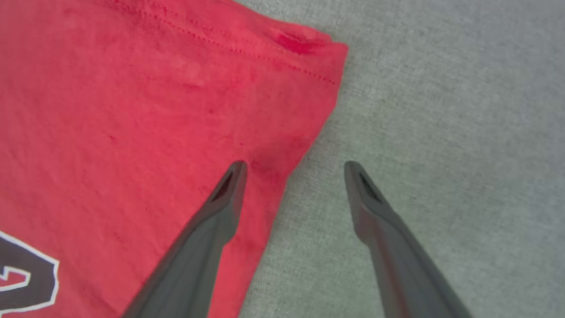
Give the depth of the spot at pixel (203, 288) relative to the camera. 6.6 cm
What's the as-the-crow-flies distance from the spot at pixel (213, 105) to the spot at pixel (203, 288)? 8.0 cm
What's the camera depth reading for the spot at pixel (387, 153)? 12.4 cm
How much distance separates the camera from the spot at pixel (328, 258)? 13.2 cm
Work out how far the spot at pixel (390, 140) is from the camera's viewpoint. 12.3 cm
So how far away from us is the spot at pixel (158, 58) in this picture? 11.6 cm
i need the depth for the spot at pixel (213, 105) 11.7 cm
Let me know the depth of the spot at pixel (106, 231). 12.9 cm
